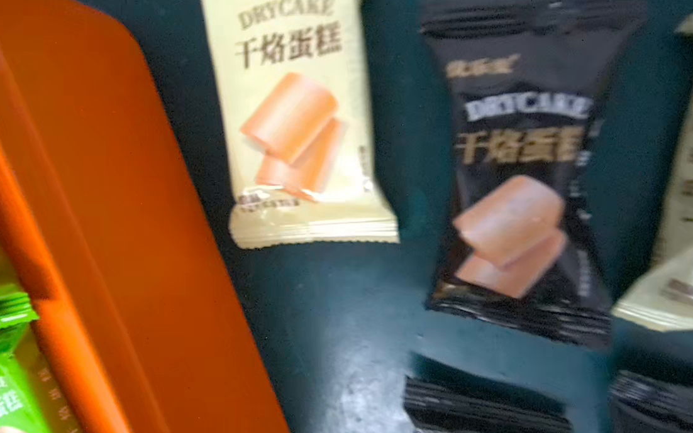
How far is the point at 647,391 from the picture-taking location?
0.119 meters

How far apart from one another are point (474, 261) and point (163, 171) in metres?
0.100

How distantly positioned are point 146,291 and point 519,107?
0.107 metres

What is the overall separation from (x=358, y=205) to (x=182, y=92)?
73 millimetres

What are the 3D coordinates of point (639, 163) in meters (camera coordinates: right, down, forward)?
(0.086, -0.014, 0.125)

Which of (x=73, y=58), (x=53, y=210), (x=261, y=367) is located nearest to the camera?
(x=53, y=210)

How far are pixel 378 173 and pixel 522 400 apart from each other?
87mm

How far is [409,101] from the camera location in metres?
0.137

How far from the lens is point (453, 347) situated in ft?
0.462

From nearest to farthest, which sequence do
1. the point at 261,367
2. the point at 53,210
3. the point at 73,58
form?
the point at 53,210
the point at 73,58
the point at 261,367

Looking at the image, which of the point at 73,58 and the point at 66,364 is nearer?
the point at 73,58

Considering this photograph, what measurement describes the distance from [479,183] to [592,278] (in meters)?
0.041

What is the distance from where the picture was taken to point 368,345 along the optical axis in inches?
5.78

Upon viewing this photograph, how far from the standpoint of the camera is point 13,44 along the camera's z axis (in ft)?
0.336

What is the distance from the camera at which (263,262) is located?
0.152 m

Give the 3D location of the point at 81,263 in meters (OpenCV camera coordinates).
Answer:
(-0.062, 0.010, 0.098)

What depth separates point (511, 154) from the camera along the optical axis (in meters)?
0.109

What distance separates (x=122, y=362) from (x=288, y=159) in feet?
0.224

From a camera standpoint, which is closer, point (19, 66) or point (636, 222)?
point (19, 66)

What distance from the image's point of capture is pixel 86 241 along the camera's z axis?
0.101 m

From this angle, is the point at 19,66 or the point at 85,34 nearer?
the point at 19,66

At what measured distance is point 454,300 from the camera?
0.124 metres

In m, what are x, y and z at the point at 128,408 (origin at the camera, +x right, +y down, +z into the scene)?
(-0.051, 0.042, 0.095)
